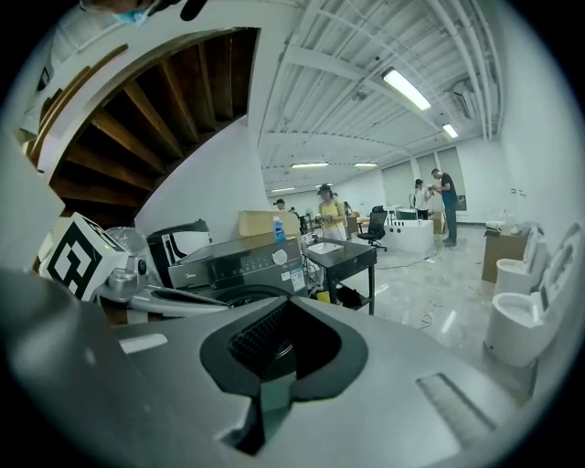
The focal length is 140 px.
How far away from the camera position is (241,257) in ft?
1.716

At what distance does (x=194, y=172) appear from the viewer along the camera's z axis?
4.587 feet

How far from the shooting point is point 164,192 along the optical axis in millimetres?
1260

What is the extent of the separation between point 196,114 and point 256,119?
78.0 cm

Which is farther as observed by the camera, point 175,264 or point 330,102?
point 330,102

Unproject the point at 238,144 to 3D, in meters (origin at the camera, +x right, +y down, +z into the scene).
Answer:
(-0.723, -1.137, 1.631)

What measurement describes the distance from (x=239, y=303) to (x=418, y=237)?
10.316 ft

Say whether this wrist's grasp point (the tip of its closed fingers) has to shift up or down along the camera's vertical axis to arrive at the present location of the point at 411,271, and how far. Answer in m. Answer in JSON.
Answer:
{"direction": "down", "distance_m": 0.608}

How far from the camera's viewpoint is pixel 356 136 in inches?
108.90

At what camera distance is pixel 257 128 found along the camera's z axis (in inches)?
68.75

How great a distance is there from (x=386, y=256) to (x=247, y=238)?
2736mm

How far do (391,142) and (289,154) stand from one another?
2.872 metres

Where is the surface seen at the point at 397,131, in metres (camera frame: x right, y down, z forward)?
(2.495, -2.317, 2.381)

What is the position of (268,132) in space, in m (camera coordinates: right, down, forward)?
(-0.440, -1.807, 2.279)

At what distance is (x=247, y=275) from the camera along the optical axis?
529 mm

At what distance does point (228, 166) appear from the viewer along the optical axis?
1608 millimetres

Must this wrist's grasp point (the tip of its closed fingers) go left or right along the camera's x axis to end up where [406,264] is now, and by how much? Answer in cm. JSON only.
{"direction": "right", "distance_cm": 198.0}

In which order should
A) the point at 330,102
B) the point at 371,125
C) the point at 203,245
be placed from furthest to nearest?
the point at 371,125, the point at 330,102, the point at 203,245

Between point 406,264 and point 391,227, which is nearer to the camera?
point 406,264

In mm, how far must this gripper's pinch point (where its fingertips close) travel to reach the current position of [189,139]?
1931

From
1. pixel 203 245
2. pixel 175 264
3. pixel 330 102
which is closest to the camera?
pixel 175 264

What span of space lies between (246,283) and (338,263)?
0.637 m

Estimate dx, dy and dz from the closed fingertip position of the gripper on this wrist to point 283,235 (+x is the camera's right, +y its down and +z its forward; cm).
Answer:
(-3.0, -2.3, 54.3)

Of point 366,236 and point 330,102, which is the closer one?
point 330,102

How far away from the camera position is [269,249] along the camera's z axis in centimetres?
56.2

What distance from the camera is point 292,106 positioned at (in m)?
1.659

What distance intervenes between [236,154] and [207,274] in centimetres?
170.2
